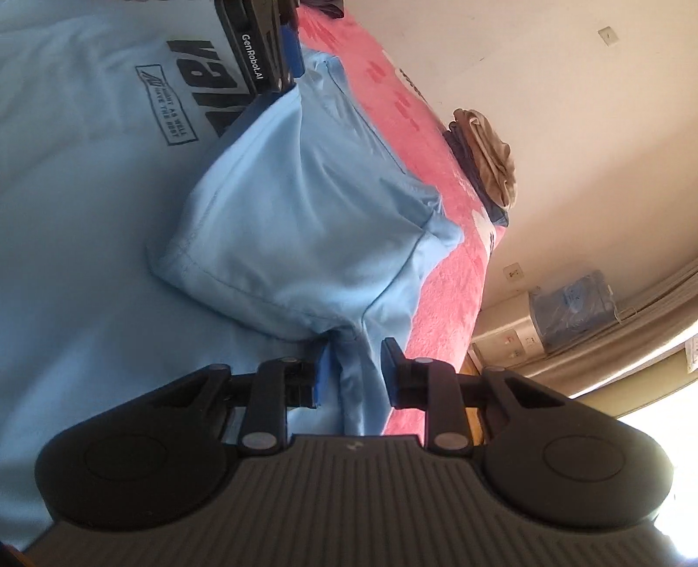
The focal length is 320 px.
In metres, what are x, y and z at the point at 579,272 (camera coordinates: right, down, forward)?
(1.107, -0.002, 1.326)

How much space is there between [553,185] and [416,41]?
97.2cm

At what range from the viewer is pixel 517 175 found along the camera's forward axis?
1.34m

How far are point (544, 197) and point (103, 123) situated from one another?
62.82 inches

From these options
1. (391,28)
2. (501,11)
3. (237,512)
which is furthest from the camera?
(391,28)

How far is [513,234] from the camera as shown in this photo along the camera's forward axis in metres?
1.45

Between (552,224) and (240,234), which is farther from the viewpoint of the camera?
(552,224)

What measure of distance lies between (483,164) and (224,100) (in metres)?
0.56

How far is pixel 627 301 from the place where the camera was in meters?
1.15

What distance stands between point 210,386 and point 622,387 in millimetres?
1712

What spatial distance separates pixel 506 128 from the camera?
1.29 m

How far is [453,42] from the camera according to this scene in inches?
48.58

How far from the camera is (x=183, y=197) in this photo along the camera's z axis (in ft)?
0.45

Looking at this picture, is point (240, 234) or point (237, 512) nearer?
point (237, 512)

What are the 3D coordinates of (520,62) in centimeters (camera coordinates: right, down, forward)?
(76.6, -97.8, 113.2)

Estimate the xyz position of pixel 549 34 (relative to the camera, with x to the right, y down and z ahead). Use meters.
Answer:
(0.905, -1.114, 1.001)

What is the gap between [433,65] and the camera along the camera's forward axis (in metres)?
1.32

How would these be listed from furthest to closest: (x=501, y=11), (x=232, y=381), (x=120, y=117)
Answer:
(x=501, y=11) → (x=120, y=117) → (x=232, y=381)

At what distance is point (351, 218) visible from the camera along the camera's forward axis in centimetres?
19.5

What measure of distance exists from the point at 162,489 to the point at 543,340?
1569 mm

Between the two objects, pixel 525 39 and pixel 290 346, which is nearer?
pixel 290 346

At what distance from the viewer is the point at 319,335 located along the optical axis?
0.14 m

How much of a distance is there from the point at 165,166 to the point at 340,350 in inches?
4.89
